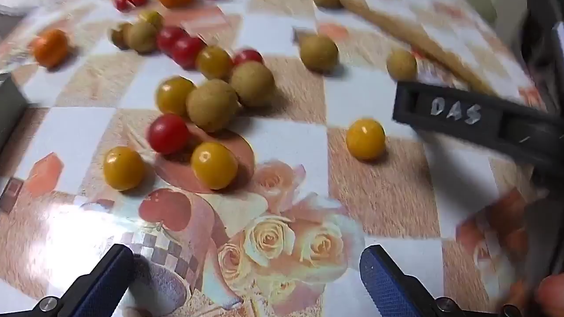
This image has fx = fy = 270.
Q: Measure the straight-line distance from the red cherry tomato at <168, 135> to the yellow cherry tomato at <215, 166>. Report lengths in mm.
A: About 29 mm.
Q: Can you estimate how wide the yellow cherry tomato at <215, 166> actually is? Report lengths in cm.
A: About 2.1 cm.
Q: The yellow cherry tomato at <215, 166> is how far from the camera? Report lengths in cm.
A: About 11.2 cm.
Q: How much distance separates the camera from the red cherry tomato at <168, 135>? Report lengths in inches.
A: About 4.8 in.
